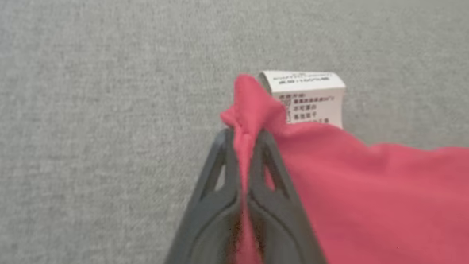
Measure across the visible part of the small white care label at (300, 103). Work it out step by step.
Actual size ≈ 1.9 cm
Edges: (299, 121), (303, 71)
Size in pixels = sqrt((303 - 299)^2 + (121 - 71)^2) = 50 px
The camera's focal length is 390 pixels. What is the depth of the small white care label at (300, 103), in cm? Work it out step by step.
Distance = focal length * actual size / size in pixels = 390 * 1.9 / 50 = 14.8 cm
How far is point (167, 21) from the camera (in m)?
0.176
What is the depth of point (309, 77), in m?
0.143
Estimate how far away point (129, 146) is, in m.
0.126
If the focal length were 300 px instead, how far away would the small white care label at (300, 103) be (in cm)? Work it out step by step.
Distance = focal length * actual size / size in pixels = 300 * 1.9 / 50 = 11.4 cm
